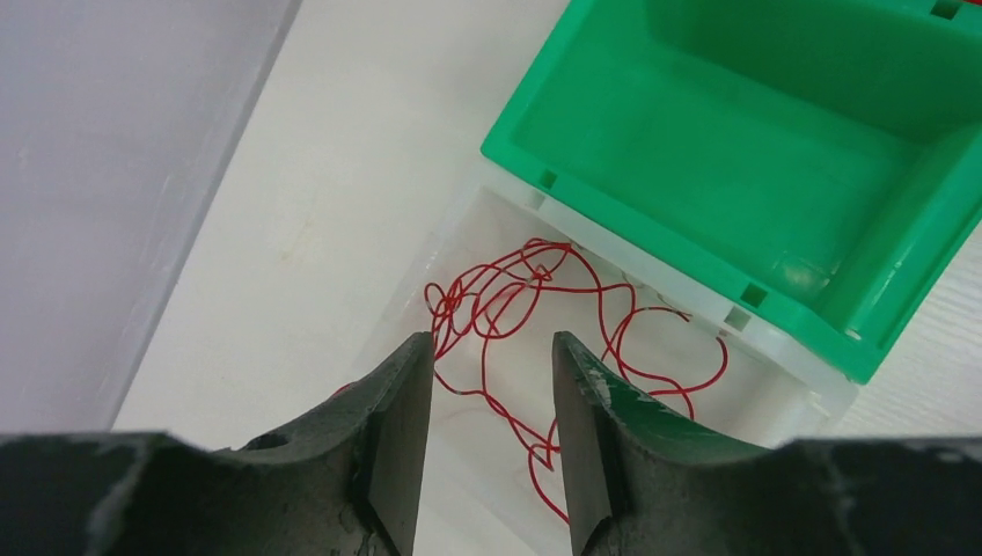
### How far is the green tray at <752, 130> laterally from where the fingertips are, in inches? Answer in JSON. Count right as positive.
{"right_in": 5.1}

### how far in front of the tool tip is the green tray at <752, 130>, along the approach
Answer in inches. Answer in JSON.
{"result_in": 5.3}

